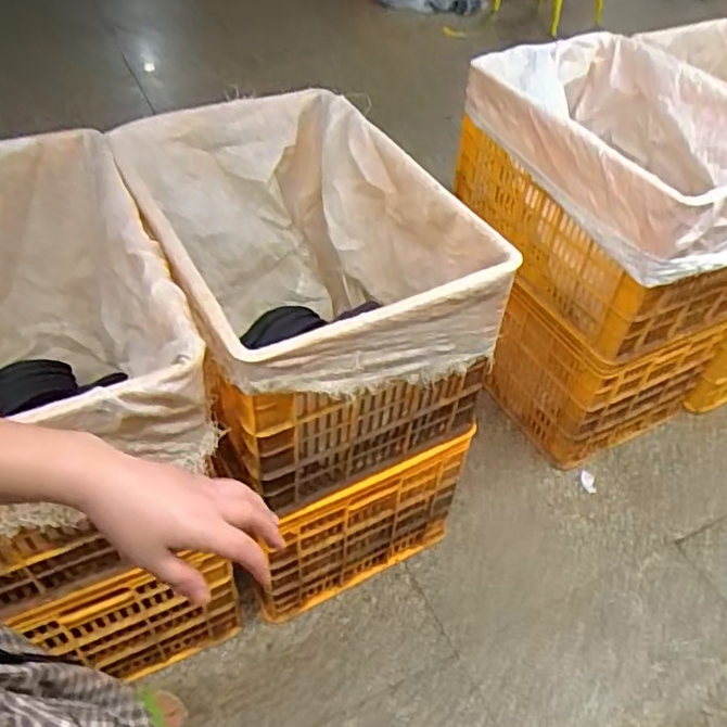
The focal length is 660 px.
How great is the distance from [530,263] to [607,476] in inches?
23.64

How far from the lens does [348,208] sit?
1.360 meters

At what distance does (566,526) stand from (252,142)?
3.824 ft

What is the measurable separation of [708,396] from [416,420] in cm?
111.3

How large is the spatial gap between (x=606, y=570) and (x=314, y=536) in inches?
29.36

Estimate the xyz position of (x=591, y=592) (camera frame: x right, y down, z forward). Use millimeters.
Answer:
(519, 522, 1495)

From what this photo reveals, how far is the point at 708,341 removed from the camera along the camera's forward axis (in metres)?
1.632

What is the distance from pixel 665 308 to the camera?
4.518 ft

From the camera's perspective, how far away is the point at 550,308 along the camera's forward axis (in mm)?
1569

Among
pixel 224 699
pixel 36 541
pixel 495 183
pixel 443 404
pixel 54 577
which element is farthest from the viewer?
pixel 495 183

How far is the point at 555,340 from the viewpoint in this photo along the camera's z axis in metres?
1.592

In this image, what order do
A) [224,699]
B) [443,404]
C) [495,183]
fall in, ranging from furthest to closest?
1. [495,183]
2. [224,699]
3. [443,404]

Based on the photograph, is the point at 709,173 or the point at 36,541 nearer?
the point at 36,541

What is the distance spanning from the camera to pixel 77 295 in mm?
1319

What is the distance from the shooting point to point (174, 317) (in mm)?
871

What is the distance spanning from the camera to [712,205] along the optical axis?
3.805 feet

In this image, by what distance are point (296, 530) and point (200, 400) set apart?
1.437 feet

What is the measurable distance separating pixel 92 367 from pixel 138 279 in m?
0.461

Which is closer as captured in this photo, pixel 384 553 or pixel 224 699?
pixel 224 699

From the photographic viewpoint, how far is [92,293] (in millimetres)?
1302

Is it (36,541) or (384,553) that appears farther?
(384,553)

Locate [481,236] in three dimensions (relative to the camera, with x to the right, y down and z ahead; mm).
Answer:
(189, -204, 1054)

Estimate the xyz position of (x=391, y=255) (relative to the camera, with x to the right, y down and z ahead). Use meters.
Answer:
(0.054, -0.212, 1.294)
